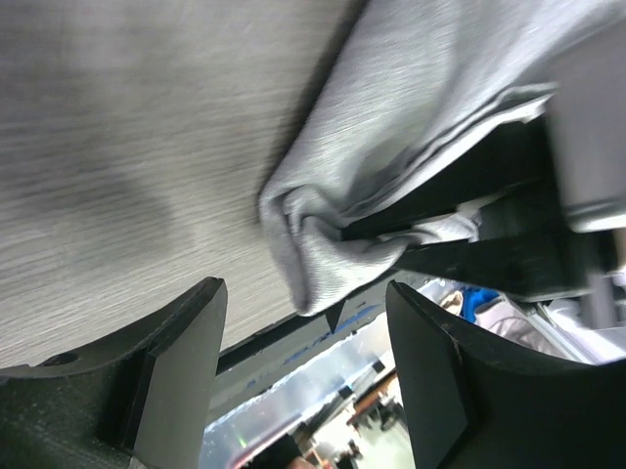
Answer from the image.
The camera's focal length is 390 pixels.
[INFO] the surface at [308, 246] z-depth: 160 millimetres.
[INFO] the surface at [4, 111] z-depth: 82 millimetres.
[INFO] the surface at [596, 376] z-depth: 43 millimetres.
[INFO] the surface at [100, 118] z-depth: 96 millimetres.
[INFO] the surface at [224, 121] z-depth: 122 millimetres.
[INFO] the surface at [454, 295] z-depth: 841 millimetres.
